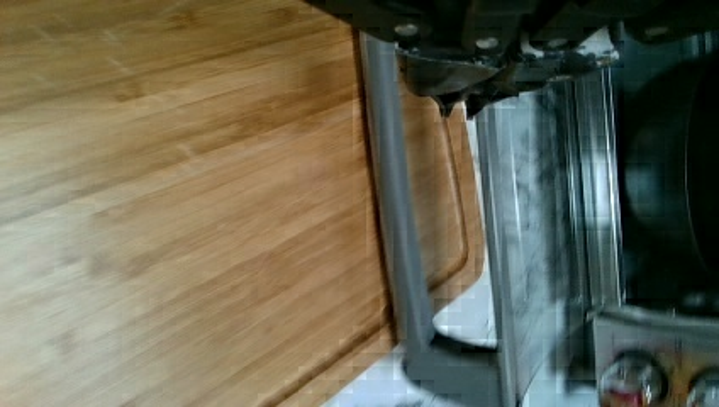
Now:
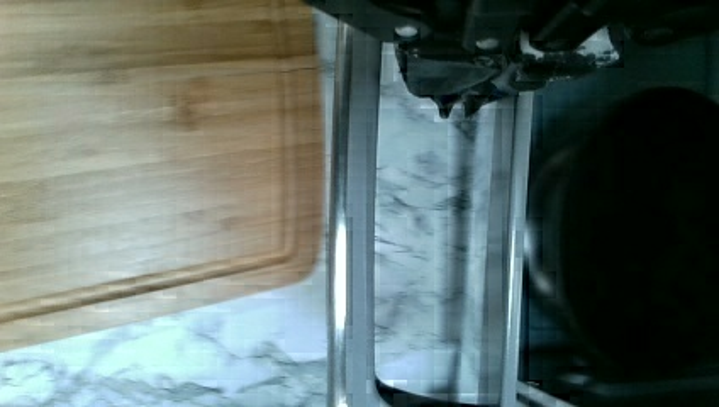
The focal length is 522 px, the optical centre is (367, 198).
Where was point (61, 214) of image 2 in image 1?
[297, 279]
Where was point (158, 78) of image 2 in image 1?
[347, 115]
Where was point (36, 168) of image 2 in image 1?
[267, 238]
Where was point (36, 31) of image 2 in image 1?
[235, 87]
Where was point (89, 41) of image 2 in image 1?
[284, 89]
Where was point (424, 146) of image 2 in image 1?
[523, 128]
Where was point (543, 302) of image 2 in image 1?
[654, 243]
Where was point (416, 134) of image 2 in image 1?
[516, 119]
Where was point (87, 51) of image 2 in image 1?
[285, 100]
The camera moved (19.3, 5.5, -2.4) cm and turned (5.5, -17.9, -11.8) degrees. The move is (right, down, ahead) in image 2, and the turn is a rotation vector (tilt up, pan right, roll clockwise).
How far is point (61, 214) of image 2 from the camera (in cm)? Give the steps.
Same point in image 1: (297, 279)
Lens distortion: small
Corrected for the turn = (297, 279) rotated by (-5.5, 17.9, 11.8) degrees = (440, 332)
Parallax in x = 440 - 61 = 379 px
Pixels from centre = 440 - 367 = 73 px
Depth = (focal length × move right - pixels from centre × move ahead) / parallax = (522 × 19.3 - 73 × (-2.4)) / 379 = (10074.6 - (-175.2)) / 379 = 10249.8 / 379 = 27.0 cm
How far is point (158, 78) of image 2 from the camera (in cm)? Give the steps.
Same point in image 1: (347, 115)
Lens distortion: small
Corrected for the turn = (347, 115) rotated by (-5.5, 17.9, 11.8) degrees = (525, 178)
Parallax in x = 525 - 158 = 367 px
Pixels from centre = 525 - 367 = 158 px
Depth = (focal length × move right - pixels from centre × move ahead) / parallax = (522 × 19.3 - 158 × (-2.4)) / 367 = (10074.6 - (-379.2)) / 367 = 10453.8 / 367 = 28.5 cm
